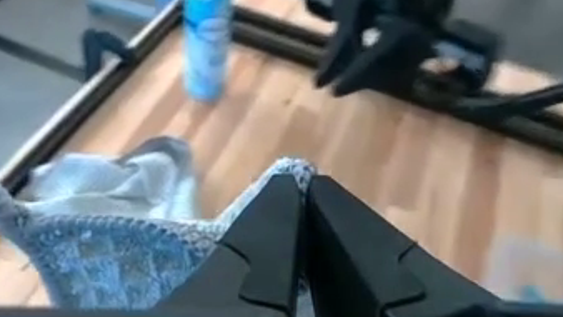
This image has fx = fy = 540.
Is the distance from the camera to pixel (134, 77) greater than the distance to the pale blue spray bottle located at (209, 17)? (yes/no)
Yes.
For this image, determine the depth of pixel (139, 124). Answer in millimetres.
733 millimetres.
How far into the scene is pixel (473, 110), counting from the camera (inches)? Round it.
32 inches.
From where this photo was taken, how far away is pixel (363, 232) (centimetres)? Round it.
8 centimetres.
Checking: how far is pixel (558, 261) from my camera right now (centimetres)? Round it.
51 centimetres.
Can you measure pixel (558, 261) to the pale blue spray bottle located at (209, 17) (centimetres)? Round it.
46 centimetres.
